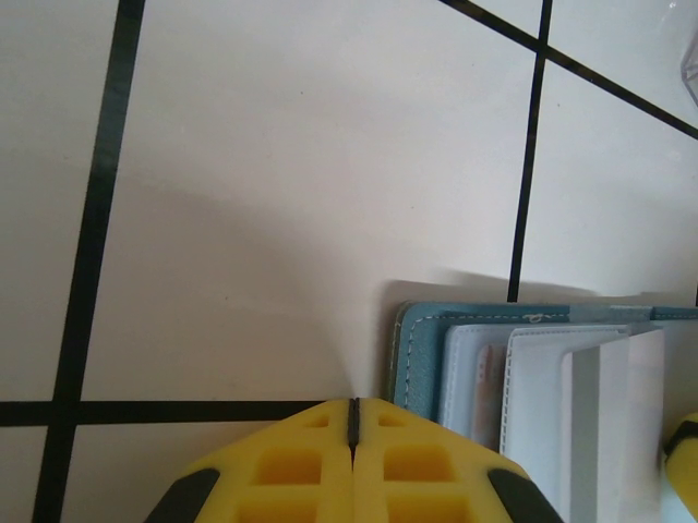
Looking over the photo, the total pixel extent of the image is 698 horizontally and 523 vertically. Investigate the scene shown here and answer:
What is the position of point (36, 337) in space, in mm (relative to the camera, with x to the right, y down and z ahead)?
(-50, 12, 69)

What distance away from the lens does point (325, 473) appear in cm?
6.4

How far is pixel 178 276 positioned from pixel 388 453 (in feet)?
0.157

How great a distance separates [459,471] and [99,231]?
6.9 centimetres

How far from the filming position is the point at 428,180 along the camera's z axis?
0.339 feet

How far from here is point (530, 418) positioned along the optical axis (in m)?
0.106

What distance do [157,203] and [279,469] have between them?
0.167 feet

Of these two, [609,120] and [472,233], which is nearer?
[472,233]

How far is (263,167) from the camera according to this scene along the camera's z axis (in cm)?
8.5

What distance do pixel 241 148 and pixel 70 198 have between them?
1.20 inches

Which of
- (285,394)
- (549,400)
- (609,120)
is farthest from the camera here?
(609,120)

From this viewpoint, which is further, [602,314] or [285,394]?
[602,314]

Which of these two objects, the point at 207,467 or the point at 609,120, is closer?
the point at 207,467

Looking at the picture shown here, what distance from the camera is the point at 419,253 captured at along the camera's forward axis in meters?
0.103

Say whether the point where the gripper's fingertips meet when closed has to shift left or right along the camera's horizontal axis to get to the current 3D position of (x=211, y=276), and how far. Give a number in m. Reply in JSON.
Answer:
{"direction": "left", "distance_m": 0.027}

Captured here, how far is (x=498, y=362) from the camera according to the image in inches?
4.12

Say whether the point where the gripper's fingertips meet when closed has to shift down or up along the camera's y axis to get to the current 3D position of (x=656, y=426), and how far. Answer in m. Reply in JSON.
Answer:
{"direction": "down", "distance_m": 0.018}

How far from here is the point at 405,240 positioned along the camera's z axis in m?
0.101

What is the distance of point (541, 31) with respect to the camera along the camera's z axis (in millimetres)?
120

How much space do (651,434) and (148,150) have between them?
0.165m

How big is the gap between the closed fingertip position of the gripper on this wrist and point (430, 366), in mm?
21

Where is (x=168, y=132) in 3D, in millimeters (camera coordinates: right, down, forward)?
(-32, -24, 77)

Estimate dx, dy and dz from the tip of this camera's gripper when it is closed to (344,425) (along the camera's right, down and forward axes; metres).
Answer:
(-0.002, -0.005, -0.016)

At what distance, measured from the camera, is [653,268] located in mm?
149

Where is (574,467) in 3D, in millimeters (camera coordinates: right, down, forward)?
(61, 55, 114)

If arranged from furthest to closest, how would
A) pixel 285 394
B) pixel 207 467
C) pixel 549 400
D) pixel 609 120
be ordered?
pixel 609 120 → pixel 549 400 → pixel 285 394 → pixel 207 467
